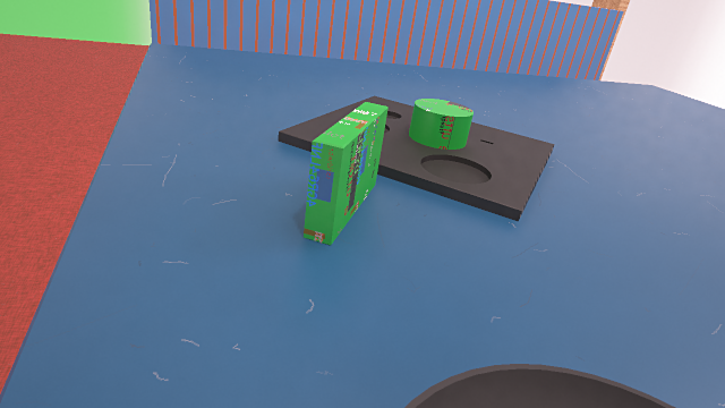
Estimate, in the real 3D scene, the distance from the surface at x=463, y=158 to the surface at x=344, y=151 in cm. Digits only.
17.2
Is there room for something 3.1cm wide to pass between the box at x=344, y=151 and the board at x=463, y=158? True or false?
False.
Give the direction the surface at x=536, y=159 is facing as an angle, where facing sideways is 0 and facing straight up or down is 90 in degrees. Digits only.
90
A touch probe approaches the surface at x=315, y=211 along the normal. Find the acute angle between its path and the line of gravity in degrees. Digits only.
90
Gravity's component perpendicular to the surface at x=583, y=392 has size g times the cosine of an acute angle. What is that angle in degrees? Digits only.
68
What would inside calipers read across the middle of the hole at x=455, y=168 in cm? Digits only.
5.4
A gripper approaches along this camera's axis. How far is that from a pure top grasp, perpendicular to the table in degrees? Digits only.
63
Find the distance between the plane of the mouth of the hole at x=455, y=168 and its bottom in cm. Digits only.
0.5
